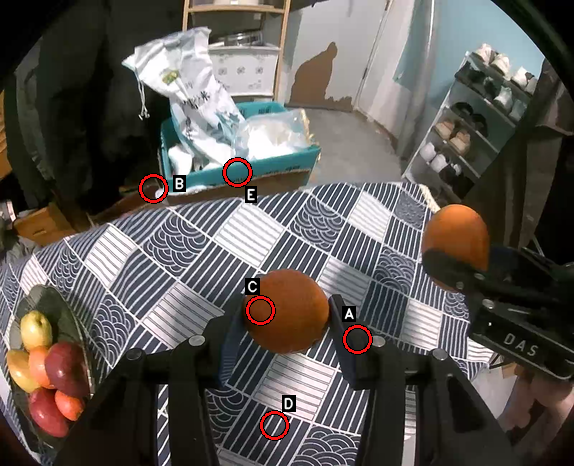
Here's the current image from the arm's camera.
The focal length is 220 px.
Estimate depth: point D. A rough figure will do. 7 inches
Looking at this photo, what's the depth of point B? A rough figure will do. 23 inches
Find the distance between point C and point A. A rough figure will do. 2 inches
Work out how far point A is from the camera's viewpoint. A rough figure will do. 3 inches
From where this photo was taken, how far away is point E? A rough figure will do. 17 inches
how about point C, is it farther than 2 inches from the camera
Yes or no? yes
